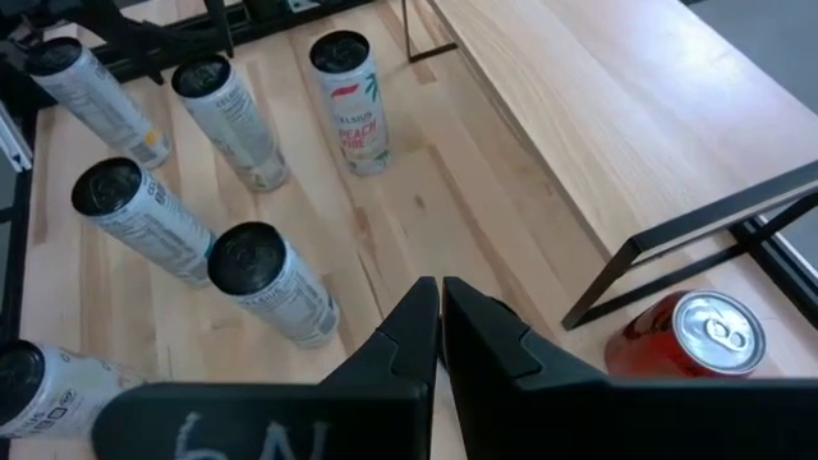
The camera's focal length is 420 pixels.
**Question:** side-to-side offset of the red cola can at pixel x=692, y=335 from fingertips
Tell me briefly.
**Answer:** Measured left/right from the fingertips, the red cola can at pixel x=692, y=335 sits 17.7 cm right.

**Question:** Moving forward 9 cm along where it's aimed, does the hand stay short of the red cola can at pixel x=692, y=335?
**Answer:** yes

